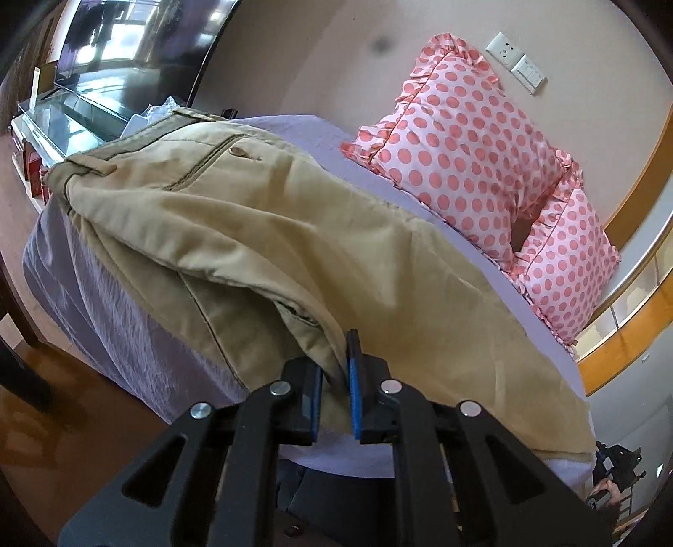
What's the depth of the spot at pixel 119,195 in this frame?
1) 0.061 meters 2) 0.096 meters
2) 0.096 meters

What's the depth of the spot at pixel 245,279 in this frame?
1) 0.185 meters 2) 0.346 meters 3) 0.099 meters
3) 0.099 meters

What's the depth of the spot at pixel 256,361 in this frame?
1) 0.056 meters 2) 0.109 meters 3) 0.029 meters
2) 0.109 meters

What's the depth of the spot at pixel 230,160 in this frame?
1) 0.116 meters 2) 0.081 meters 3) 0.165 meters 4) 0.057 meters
3) 0.165 meters

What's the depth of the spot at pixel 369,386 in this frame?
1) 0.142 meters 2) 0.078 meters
2) 0.078 meters

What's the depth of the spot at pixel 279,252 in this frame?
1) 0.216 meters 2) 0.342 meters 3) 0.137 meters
3) 0.137 meters

